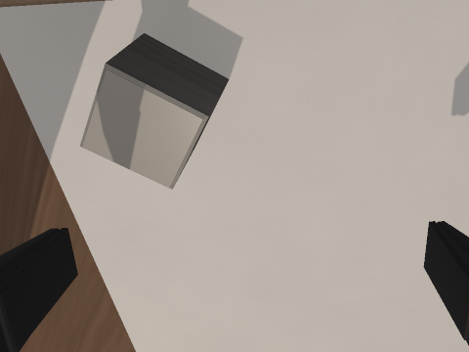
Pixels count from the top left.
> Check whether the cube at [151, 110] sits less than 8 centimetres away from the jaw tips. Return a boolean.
True
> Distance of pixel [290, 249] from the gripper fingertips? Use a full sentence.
The distance separating pixel [290, 249] from the fingertips is 8.1 centimetres.
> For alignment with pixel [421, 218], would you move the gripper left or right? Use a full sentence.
Aligning the TCP with pixel [421, 218] requires a shift to the right.
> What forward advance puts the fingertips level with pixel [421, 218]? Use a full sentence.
Pixel [421, 218] lies ahead of the gripper tips, along the gripper axis, by 5.7 centimetres.
